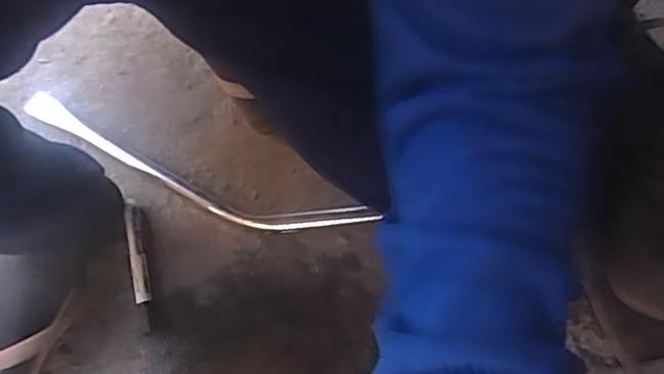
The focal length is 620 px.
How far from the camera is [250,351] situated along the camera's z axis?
60.2 cm

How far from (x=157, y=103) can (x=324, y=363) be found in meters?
0.353

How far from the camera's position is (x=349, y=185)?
457 mm

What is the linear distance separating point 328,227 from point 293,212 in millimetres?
40

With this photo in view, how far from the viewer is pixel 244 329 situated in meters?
0.611

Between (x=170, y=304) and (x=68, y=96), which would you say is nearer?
(x=170, y=304)

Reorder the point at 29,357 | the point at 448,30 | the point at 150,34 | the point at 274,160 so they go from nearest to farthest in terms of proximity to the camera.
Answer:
the point at 448,30 → the point at 29,357 → the point at 274,160 → the point at 150,34

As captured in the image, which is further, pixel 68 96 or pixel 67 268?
pixel 68 96

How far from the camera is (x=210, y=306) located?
0.618m

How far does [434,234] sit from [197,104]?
504 millimetres

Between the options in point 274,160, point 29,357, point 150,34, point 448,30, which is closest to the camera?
point 448,30

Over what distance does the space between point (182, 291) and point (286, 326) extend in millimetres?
111

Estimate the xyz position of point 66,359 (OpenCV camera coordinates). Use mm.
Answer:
(-260, 169, 608)

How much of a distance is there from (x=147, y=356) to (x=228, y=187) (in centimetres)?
19.1

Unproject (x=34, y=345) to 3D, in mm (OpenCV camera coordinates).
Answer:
(-273, 146, 568)

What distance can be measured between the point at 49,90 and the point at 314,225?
0.346m

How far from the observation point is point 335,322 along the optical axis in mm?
603

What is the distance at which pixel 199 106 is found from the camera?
70.9cm

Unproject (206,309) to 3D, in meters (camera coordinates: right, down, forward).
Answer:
(-0.125, 0.122, 0.617)

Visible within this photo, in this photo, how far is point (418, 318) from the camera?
244mm

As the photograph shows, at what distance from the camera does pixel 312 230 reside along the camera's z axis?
654mm

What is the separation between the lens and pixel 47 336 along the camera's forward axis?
0.577 m

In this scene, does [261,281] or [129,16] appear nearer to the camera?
[261,281]
